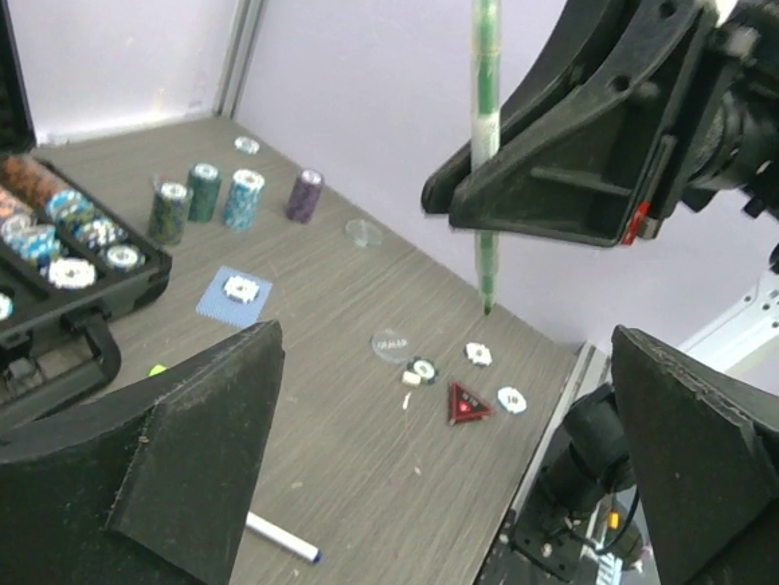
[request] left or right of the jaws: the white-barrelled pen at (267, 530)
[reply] Left.
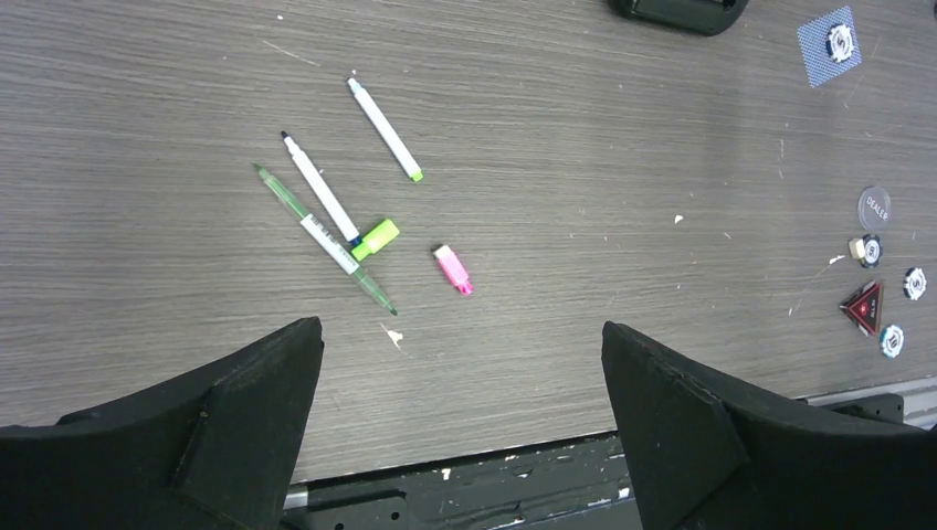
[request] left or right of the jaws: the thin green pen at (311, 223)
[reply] Left.
